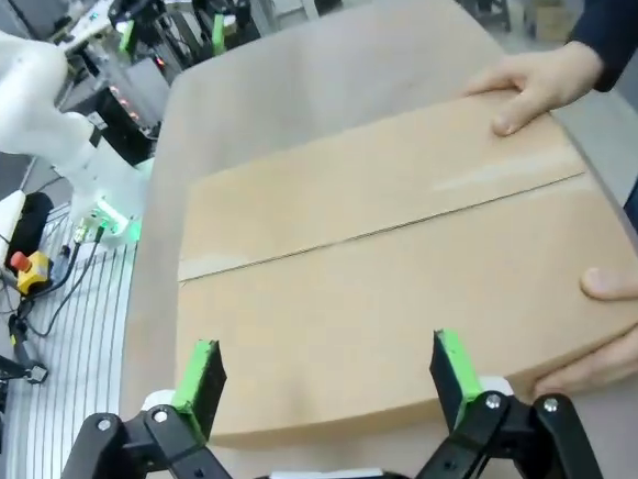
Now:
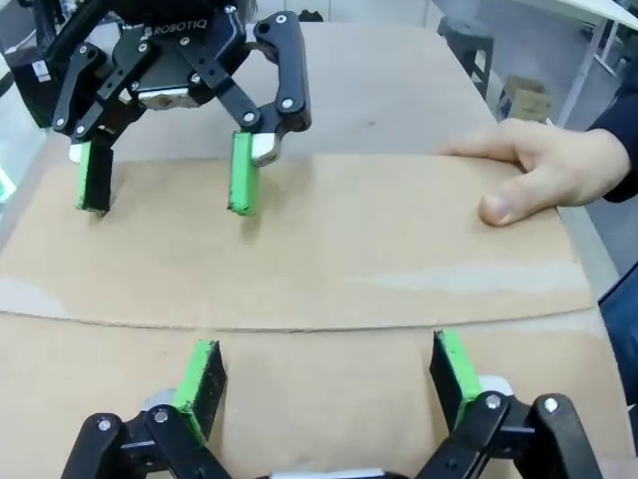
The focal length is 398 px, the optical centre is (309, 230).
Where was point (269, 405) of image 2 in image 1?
[388, 273]
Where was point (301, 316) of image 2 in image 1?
[394, 219]
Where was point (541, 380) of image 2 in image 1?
[554, 224]
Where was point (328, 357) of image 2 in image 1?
[416, 237]
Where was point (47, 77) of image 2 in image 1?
[104, 125]
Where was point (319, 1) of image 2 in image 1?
out of view
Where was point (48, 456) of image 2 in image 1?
[256, 351]
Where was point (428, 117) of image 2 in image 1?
[452, 67]
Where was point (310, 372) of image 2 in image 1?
[407, 249]
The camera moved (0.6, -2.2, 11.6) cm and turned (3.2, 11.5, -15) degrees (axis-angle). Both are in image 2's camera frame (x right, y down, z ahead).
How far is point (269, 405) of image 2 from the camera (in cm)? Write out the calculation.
In image 1: (388, 273)
Lens distortion: too large to triangulate
Depth by eye: about 15.2 cm
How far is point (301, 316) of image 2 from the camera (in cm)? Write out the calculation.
In image 1: (394, 219)
Lens distortion: small
Without the rotation = (394, 219) rotated by (-3.2, -11.5, 15) degrees = (311, 253)
Shift in y = 253 - 316 = -63 px
Pixels from centre = 253 - 230 = 23 px
Depth = (focal length * move down - pixels from centre * move ahead) / shift = (398 * (-2.2) - 23 * 11.6) / (-63) = (-875.6 - 266.8) / (-63) = -1142.4 / (-63) = 18.1 cm
